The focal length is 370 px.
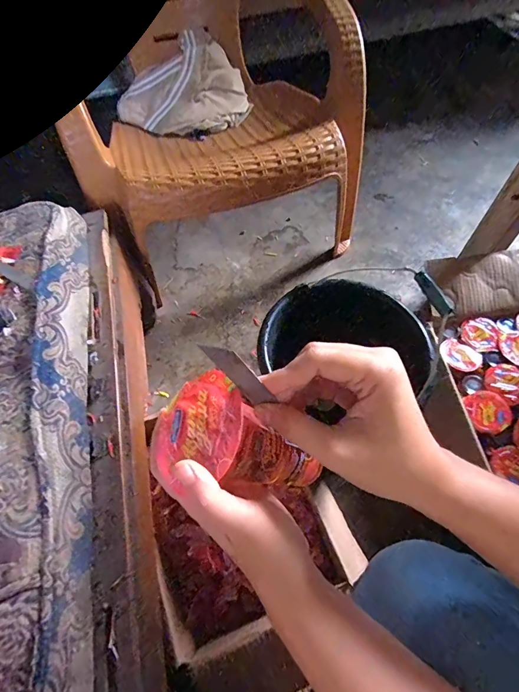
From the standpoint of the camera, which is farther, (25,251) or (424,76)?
(424,76)

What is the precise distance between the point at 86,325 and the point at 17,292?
99mm

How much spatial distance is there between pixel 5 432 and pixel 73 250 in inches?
11.58

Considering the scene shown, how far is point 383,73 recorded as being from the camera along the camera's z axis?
1.116 metres

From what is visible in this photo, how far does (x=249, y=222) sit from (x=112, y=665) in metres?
0.956

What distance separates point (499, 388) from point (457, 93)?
0.952 meters

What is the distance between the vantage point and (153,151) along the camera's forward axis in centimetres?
76.3

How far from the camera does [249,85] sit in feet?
2.940

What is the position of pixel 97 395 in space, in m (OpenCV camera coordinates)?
(-0.211, 0.065, 0.487)

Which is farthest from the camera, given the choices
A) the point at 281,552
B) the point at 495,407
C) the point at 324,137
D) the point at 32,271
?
the point at 324,137

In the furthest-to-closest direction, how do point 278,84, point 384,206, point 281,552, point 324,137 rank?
point 384,206 > point 278,84 > point 324,137 > point 281,552

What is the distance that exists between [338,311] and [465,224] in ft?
2.018

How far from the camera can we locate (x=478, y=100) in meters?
1.116

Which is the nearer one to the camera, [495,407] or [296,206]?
[495,407]

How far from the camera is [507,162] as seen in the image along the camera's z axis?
1108 millimetres

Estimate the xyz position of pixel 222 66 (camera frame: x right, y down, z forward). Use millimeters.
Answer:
(-87, -649, 870)

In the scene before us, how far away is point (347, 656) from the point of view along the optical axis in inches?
7.73

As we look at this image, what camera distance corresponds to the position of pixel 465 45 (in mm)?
1059

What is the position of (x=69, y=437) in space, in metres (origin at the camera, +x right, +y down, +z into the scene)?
(-0.219, 0.105, 0.432)

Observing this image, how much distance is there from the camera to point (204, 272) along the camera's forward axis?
0.970m

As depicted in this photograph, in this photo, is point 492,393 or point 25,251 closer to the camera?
point 25,251

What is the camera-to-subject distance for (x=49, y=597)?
0.342m

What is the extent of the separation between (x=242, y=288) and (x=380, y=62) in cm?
80.7
